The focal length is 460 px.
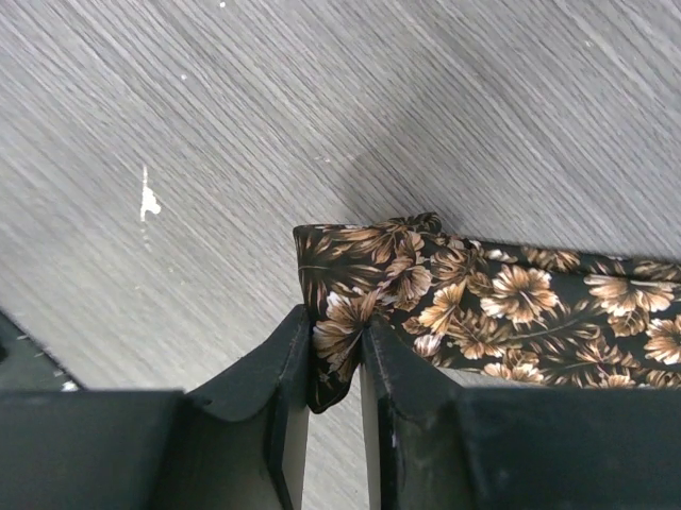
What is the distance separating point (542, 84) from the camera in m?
0.16

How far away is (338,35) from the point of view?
0.17 metres

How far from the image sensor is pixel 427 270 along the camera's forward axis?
0.528ft

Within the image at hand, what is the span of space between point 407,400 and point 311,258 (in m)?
0.06

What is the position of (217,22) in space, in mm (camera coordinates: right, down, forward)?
(-45, -86, 170)

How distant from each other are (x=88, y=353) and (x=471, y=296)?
0.590 feet

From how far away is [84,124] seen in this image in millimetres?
190

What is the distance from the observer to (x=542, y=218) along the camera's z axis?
0.558 feet

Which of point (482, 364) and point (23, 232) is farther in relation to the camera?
point (23, 232)

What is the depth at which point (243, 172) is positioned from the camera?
0.18 meters

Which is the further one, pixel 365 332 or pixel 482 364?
pixel 482 364

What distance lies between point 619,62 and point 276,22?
11.9 cm

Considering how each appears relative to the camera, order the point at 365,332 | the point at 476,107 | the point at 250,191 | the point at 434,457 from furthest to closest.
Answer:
the point at 250,191, the point at 476,107, the point at 365,332, the point at 434,457

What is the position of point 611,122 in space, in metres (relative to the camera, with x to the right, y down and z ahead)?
(0.094, -0.046, 0.158)

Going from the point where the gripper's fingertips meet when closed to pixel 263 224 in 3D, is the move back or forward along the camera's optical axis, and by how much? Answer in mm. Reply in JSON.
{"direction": "forward", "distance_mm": 39}

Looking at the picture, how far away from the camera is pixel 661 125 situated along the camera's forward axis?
0.15m

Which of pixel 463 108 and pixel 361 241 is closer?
pixel 361 241

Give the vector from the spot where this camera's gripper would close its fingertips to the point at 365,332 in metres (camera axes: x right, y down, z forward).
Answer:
(0.009, 0.000, -0.030)

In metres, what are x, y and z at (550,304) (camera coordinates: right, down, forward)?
(0.078, 0.018, 0.169)

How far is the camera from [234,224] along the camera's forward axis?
0.19 metres

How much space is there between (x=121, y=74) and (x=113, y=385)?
0.14 m

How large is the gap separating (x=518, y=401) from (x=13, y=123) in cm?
23.1

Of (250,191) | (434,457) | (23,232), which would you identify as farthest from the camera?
(23,232)

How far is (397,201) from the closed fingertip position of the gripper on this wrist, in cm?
5.5

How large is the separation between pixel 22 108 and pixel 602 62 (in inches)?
8.82

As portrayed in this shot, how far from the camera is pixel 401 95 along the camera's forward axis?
0.546ft

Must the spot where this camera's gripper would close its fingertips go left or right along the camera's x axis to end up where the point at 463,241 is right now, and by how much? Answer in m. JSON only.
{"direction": "right", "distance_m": 0.048}
